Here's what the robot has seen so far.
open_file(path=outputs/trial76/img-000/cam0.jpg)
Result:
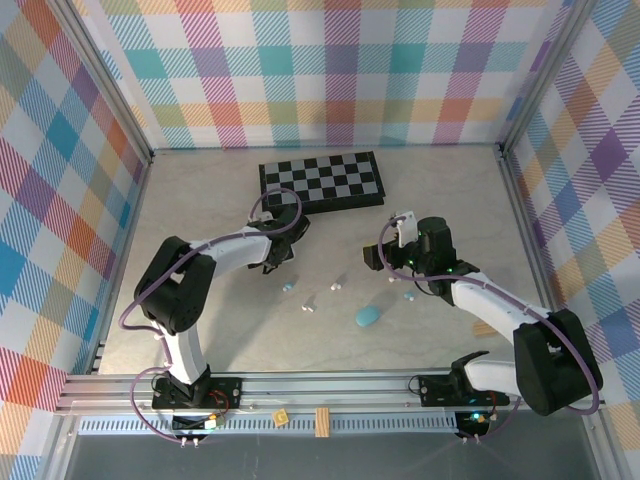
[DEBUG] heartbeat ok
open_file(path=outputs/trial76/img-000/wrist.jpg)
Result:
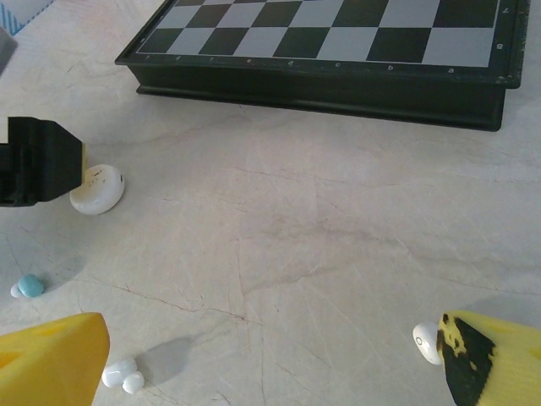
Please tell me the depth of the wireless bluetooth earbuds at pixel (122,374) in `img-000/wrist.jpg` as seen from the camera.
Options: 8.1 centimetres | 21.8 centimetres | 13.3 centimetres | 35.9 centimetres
21.8 centimetres
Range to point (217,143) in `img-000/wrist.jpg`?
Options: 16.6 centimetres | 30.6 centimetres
30.6 centimetres
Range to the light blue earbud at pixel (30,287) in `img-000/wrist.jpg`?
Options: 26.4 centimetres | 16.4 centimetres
26.4 centimetres
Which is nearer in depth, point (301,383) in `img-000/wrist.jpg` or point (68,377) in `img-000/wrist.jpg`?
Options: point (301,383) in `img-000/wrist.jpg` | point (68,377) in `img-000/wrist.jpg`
point (68,377) in `img-000/wrist.jpg`
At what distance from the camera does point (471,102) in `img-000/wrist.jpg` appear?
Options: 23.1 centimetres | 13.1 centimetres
23.1 centimetres
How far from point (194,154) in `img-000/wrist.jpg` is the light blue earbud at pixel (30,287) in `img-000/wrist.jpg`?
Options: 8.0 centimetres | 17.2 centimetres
17.2 centimetres
